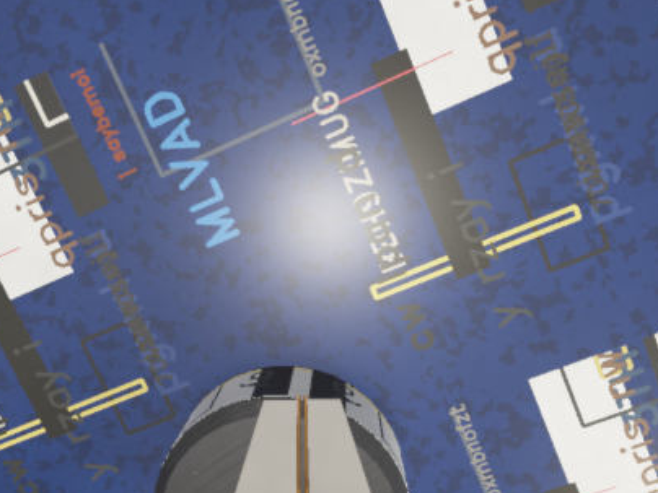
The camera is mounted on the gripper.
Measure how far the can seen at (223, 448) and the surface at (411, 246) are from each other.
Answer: 91 millimeters
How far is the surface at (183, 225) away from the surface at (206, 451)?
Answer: 77 millimeters
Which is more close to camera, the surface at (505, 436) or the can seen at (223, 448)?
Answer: the can seen at (223, 448)
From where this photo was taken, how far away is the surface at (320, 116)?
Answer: 183 millimeters
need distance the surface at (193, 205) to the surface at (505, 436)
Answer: 142 millimeters
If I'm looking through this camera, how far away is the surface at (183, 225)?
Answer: 190 millimeters
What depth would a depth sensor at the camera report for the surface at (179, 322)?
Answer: 196 millimeters
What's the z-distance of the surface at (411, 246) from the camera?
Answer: 190 millimeters
